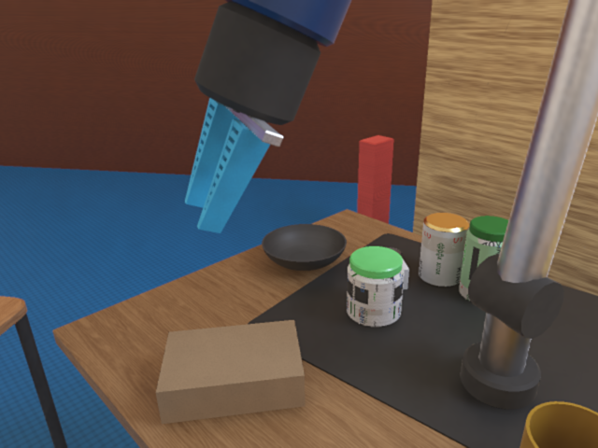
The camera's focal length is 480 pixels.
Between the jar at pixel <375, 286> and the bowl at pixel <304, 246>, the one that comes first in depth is the jar.
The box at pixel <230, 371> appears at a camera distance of 55.6cm.
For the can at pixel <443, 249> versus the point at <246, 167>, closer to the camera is the point at <246, 167>.
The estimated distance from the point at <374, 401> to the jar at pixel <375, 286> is 16.0cm.
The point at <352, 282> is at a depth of 68.9cm.
